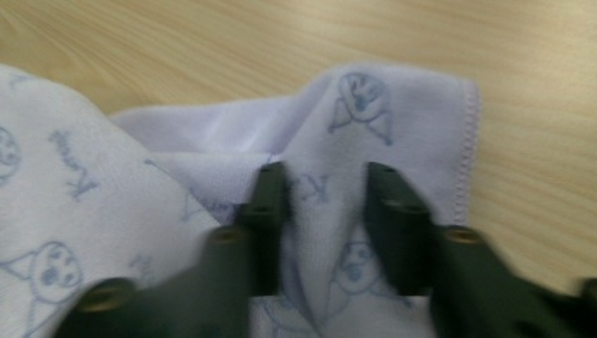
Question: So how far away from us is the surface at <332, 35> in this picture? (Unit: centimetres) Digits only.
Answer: 18.2

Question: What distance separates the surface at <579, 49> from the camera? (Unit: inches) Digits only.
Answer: 6.0

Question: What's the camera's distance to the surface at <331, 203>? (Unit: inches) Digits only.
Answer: 3.8

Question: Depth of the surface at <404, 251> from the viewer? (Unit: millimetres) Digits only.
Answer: 72

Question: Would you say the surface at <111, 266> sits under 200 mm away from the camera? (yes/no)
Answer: Yes.

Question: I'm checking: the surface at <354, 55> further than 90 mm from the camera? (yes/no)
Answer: Yes.

